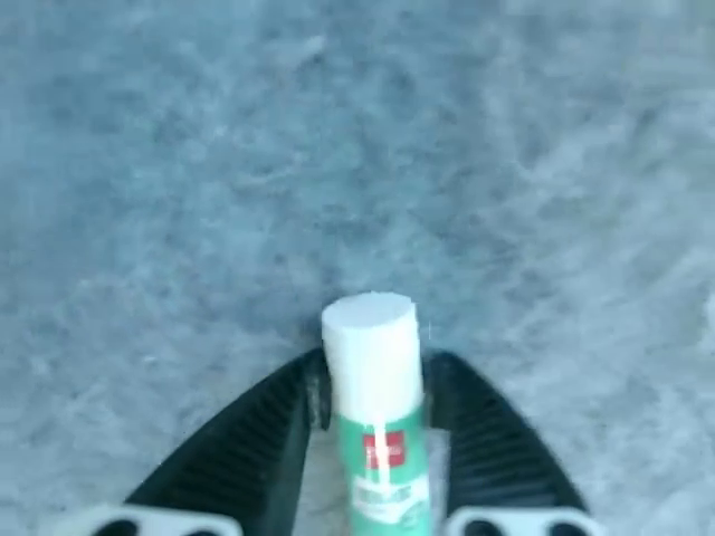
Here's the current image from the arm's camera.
Q: What depth does the camera see the glue stick at pixel (371, 336) at?
(A) 8 inches
(B) 4 inches
A: B
Q: Distance of the spot at (573, 38) from the lens?
(A) 9 inches
(B) 6 inches
(C) 4 inches
(D) 3 inches
A: C
Q: how far away is the spot at (50, 486) from the camera in this shot
(A) 3 inches
(B) 10 inches
(C) 5 inches
A: C
Q: What distance separates the spot at (432, 78) from the camera?
(A) 2 inches
(B) 13 inches
(C) 7 inches
(D) 4 inches
A: D
